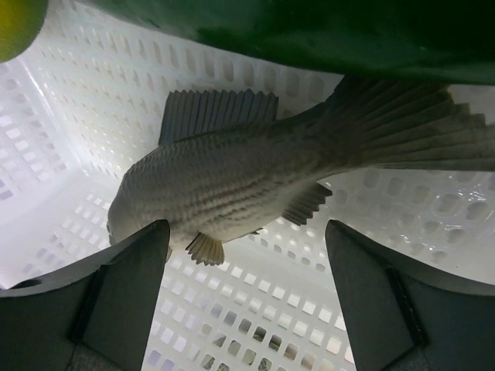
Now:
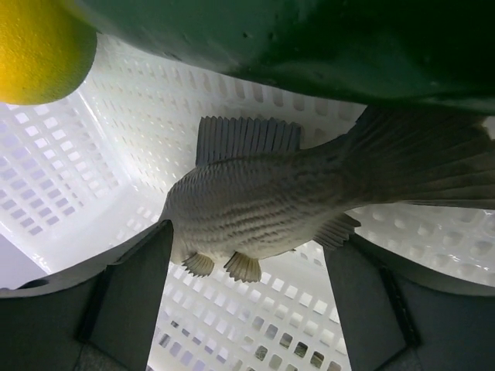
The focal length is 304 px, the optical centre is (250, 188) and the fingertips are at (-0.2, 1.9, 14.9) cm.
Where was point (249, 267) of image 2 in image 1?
[212, 249]
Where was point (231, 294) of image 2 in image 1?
[189, 282]
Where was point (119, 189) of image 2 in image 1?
[66, 174]
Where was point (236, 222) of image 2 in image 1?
[203, 199]
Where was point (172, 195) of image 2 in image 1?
[129, 176]
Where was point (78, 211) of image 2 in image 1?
[16, 196]
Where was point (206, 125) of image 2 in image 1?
[175, 100]
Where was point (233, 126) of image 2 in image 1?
[206, 99]
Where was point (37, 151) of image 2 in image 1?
out of view
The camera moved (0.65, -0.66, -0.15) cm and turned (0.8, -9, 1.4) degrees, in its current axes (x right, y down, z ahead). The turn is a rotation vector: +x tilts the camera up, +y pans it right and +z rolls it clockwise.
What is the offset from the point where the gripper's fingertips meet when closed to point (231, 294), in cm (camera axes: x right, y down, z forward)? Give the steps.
In image 1: (189, 282)
Lens distortion: small
With the camera's turn undone = (189, 282) rotated by (-0.8, 9, -1.4) degrees = (240, 286)
Shift in x = 240 - 231 = 9 px, too small to triangulate
Depth by eye ~ 22.7 cm
Right of the camera = (x - centre x) * depth / focal length = (231 - 250) * 22.7 / 304 = -1.4 cm
Down from the camera = (y - centre y) * depth / focal length = (294 - 188) * 22.7 / 304 = 7.9 cm
From the fingertips = (right, down, depth) - fingertips = (-1.4, 7.9, 22.7) - (-0.2, 1.9, 14.9) = (-1.2, 6.0, 7.8) cm
Between the fingers? no
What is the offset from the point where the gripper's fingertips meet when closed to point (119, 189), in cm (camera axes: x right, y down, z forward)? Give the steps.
In image 1: (66, 174)
Lens distortion: small
With the camera's turn undone = (66, 174) rotated by (-0.8, 9, -1.4) degrees = (126, 183)
Shift in x = 126 - 119 = 7 px, too small to triangulate
Depth by eye ~ 28.1 cm
Right of the camera = (x - centre x) * depth / focal length = (119 - 250) * 28.1 / 304 = -12.1 cm
Down from the camera = (y - centre y) * depth / focal length = (189 - 188) * 28.1 / 304 = 0.1 cm
From the fingertips = (right, down, depth) - fingertips = (-12.1, 0.1, 28.1) - (-0.2, 1.9, 14.9) = (-11.9, -1.8, 13.2) cm
Between the fingers? no
